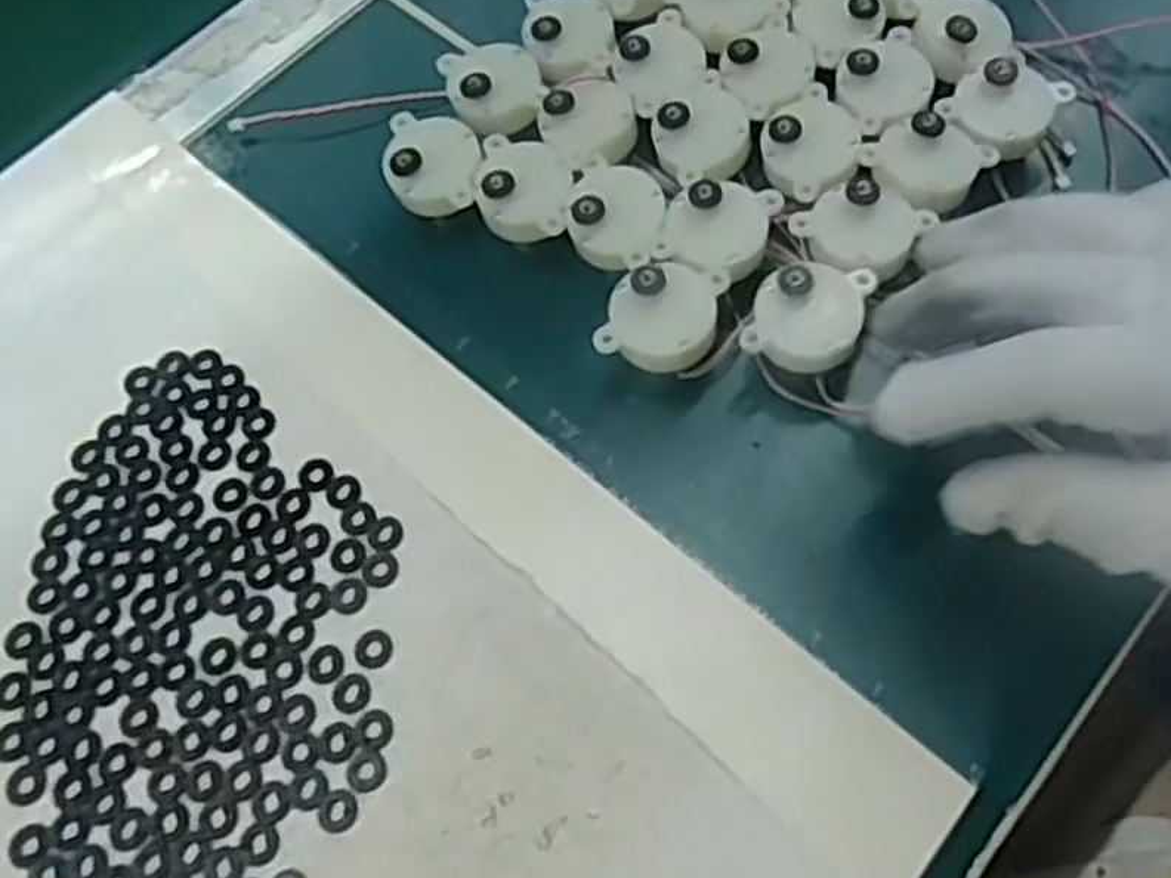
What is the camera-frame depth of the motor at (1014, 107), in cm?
36.2
